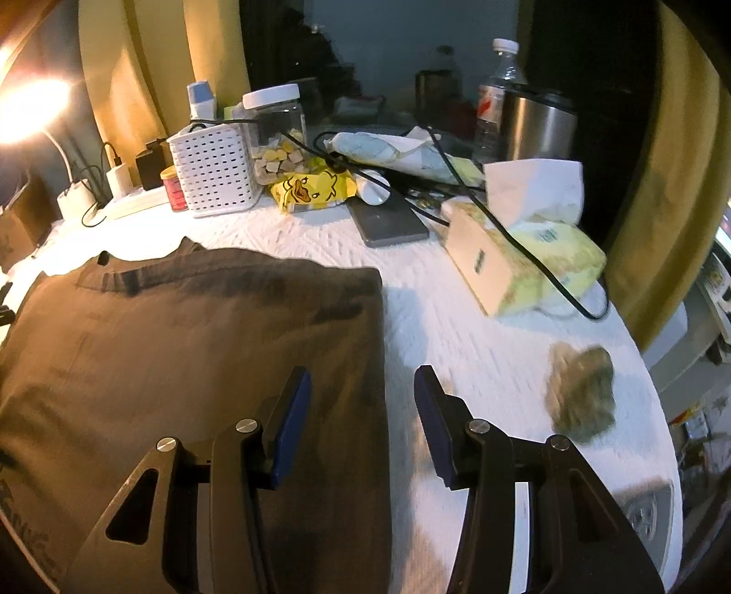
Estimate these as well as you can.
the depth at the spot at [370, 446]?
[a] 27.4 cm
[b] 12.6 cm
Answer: b
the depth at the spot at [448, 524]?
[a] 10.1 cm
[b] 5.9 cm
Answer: a
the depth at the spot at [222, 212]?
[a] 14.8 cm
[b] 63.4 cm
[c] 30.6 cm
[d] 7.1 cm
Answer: c
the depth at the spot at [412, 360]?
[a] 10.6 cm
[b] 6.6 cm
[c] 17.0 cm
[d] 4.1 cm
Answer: c
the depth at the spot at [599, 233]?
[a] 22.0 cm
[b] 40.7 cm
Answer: b
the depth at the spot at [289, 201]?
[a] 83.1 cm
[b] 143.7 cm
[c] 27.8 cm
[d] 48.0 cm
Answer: c
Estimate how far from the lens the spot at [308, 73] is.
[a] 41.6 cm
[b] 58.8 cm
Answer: a
